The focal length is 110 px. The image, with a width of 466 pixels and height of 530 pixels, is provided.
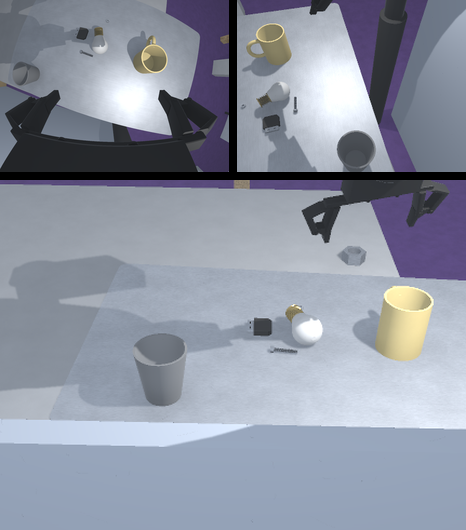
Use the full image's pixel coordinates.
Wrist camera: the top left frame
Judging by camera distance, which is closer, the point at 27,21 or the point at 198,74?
the point at 27,21

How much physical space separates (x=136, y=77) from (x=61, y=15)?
1.086 ft

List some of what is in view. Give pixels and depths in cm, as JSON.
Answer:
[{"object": "bulb", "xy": [99, 42], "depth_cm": 28.5}, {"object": "bolt", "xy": [85, 53], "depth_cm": 32.3}, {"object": "plug", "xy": [81, 33], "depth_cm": 31.3}, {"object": "cup", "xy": [23, 74], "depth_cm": 28.7}, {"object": "nut", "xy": [107, 20], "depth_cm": 32.1}, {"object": "mug", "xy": [151, 58], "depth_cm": 33.9}]

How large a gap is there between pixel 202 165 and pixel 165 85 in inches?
92.93

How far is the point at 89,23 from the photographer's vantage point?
1.053 ft

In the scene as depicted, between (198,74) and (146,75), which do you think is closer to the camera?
(146,75)

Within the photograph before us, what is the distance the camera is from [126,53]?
0.337 metres

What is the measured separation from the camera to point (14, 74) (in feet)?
0.813

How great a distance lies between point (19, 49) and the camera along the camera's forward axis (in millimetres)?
309

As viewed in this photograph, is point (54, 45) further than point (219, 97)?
No

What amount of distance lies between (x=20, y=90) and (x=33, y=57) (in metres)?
1.097

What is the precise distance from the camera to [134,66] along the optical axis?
1.093 feet

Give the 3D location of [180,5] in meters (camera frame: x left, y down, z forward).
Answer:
(-0.862, -1.045, 1.055)

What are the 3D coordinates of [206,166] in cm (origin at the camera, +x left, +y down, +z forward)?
(-183.6, 160.0, 134.2)

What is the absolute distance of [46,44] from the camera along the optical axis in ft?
1.041

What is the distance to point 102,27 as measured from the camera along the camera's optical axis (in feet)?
1.066

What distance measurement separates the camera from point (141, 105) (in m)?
0.354

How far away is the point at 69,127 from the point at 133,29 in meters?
0.737
